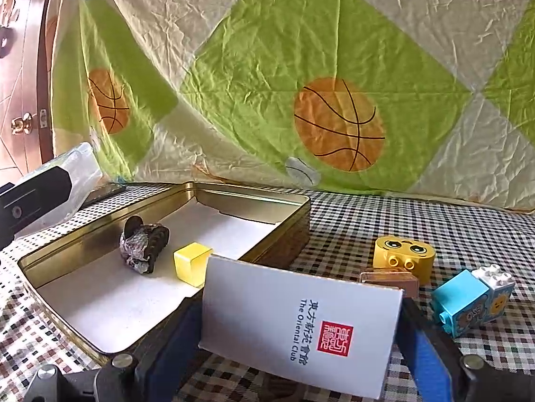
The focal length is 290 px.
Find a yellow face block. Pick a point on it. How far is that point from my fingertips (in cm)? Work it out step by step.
Where the fingertips would meet: pixel (298, 303), depth ≈ 12.9 cm
Yellow face block: pixel (191, 259), depth ≈ 24.2 cm
Forward = object depth - fingertip depth = 24.2 - 12.9 = 11.3 cm
Right of the fingertips ≈ -9.2 cm
Down from the fingertips ≈ -0.5 cm
Total distance = √(forward² + right² + down²) = √(11.3² + (-9.2)² + (-0.5)²) = 14.6 cm
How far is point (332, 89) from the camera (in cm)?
44.5
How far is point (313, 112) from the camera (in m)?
0.465
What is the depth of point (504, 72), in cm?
36.2
